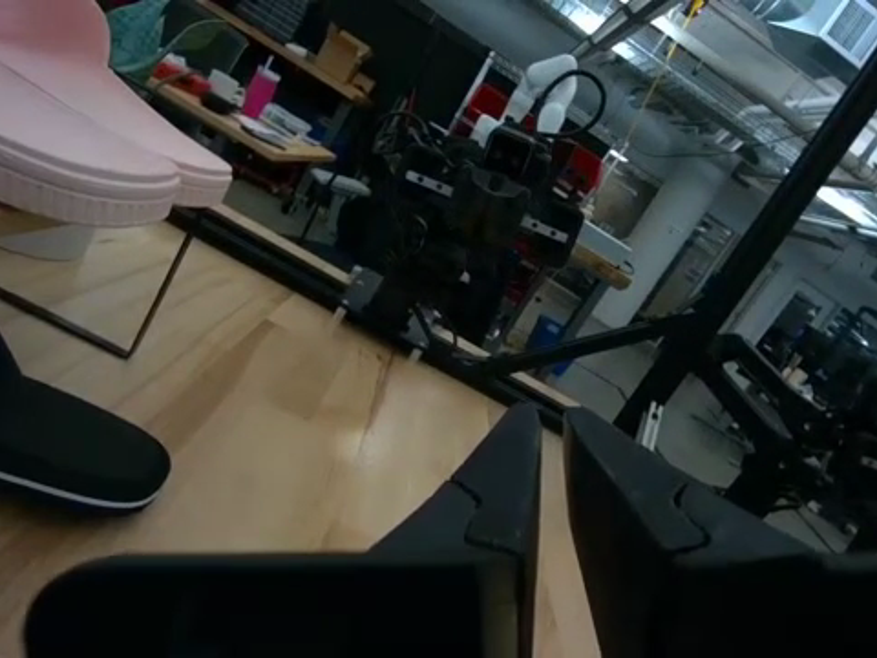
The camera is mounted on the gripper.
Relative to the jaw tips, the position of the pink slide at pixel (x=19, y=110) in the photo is higher.
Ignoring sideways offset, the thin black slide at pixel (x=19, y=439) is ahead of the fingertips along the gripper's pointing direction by 16 centimetres.
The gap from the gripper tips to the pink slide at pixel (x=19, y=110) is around 28 centimetres.
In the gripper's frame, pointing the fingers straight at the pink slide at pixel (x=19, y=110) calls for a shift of 21 centimetres left and 6 centimetres up.
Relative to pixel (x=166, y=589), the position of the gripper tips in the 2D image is higher.
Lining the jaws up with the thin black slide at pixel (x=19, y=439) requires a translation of 25 centimetres left and 9 centimetres down.
